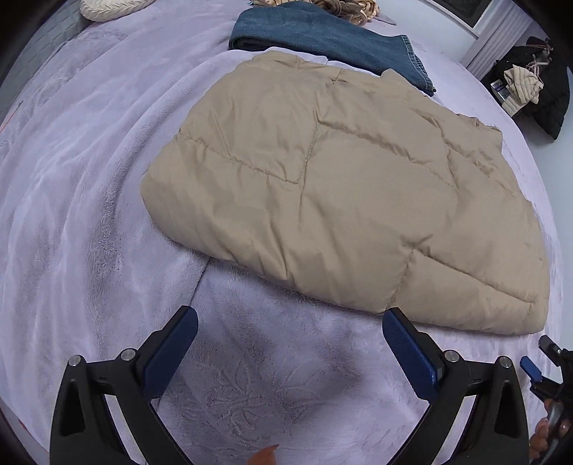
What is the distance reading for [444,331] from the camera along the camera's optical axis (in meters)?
0.170

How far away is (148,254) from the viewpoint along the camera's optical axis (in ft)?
0.482

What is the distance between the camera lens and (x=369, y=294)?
0.436ft

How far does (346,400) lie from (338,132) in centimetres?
20.9

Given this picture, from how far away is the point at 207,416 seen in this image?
0.407 feet

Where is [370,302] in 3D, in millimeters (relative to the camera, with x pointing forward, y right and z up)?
(136, 54, -39)

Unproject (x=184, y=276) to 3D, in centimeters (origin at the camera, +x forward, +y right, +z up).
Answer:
(15.0, -7.6, -2.4)

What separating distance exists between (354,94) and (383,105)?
2.8 cm

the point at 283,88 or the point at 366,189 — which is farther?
the point at 283,88

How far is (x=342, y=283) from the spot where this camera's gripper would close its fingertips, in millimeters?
35

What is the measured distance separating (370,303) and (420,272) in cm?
3.9

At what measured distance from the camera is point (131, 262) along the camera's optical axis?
0.142 metres

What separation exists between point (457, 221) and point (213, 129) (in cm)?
20.0

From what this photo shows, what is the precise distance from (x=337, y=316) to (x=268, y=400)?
0.085m

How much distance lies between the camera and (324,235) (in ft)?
0.415

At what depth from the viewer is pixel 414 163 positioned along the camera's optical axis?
13.8cm

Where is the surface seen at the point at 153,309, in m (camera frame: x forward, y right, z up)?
(0.138, -0.101, -0.049)

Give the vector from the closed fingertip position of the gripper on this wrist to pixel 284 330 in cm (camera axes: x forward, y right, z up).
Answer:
(2.2, -0.2, -2.8)

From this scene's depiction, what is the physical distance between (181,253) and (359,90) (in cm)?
20.9

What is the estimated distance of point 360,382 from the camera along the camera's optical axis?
0.486 ft

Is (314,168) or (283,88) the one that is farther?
(283,88)

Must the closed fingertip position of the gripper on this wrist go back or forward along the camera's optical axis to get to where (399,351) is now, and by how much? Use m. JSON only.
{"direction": "back", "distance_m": 0.044}

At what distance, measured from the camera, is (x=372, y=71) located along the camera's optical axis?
30.1 centimetres

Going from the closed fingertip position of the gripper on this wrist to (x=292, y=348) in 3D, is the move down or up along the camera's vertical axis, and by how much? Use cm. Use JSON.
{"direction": "down", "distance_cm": 4.2}
